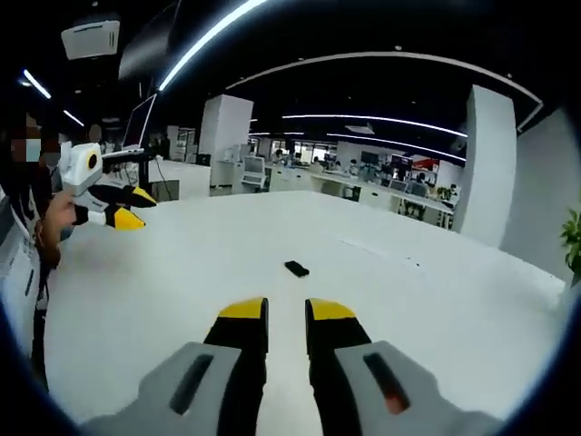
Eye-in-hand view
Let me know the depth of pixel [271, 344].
15.6 cm
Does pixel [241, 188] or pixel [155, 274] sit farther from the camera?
Pixel [241, 188]
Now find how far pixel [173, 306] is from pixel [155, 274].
7.7 cm
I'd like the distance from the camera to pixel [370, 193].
219.8 cm
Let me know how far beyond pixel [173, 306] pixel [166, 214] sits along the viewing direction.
27.3 cm
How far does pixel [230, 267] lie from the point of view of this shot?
27.7 cm
